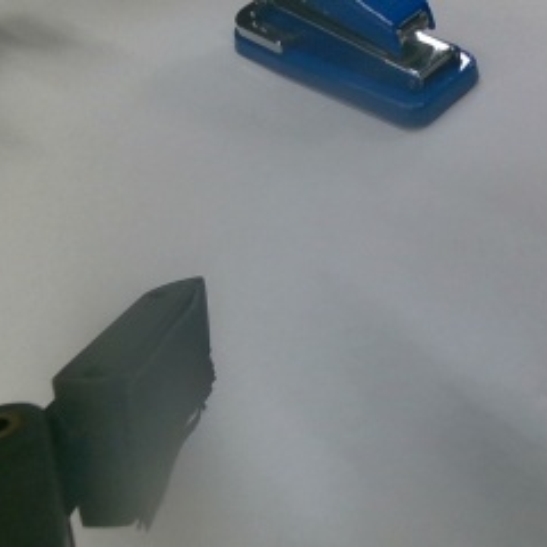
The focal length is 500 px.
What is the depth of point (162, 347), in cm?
7.5
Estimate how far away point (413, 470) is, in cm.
13.8
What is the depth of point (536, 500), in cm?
12.9
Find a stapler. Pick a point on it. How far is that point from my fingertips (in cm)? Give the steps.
Where the fingertips would meet: pixel (387, 302), depth ≈ 11.2 cm
Stapler: pixel (354, 46), depth ≈ 22.1 cm
Forward = object depth - fingertip depth = 22.1 - 11.2 = 10.9 cm
Right of the fingertips ≈ -0.6 cm
Down from the fingertips ≈ -10.8 cm
Straight-line distance = √(forward² + right² + down²) = √(10.9² + (-0.6)² + (-10.8)²) = 15.4 cm
